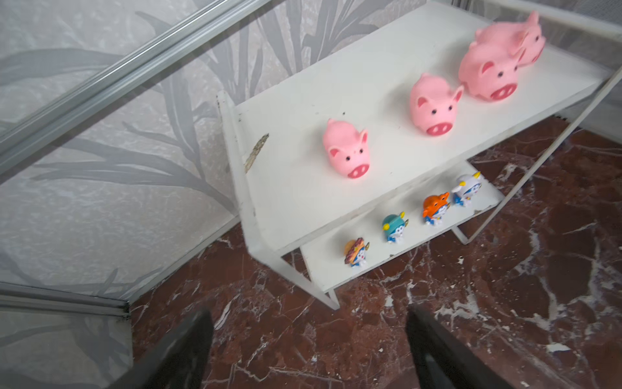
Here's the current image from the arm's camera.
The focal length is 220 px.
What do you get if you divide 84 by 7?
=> Dividing 84 by 7 gives 12.
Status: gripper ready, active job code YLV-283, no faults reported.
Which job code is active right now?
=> YLV-283
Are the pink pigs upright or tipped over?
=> Upright
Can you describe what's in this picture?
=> A white rack with two levels holds pink pig figures on top and a row of small colourful figurines below. Behind it is a pale wall with a grey leafy pattern.
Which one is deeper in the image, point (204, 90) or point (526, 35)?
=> point (204, 90)
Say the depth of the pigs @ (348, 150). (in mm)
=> 162 millimetres
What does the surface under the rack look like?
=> Dark reddish-brown marble with pale veins
